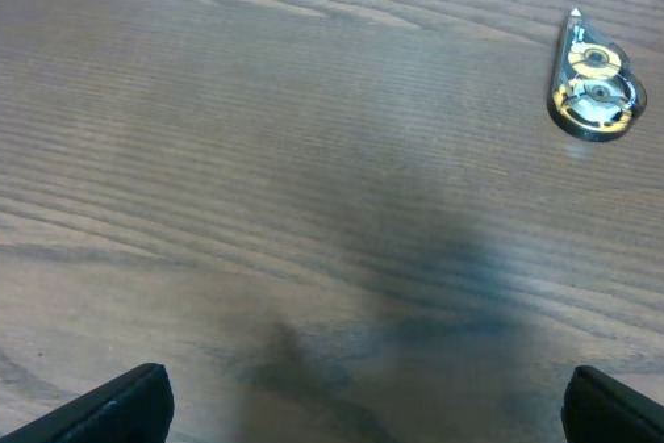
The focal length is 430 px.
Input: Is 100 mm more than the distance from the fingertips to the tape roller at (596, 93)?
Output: nope
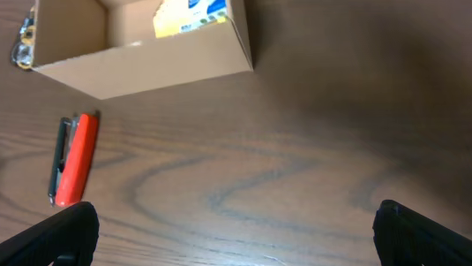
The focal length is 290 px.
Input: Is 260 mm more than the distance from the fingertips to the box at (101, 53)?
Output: yep
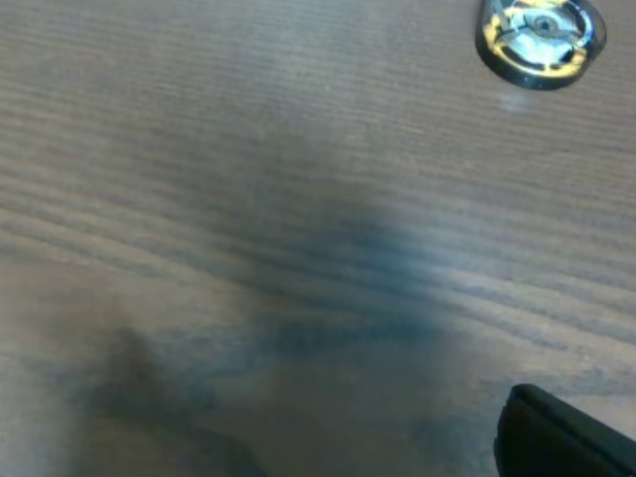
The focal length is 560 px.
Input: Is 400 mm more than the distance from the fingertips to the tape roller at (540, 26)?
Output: yep
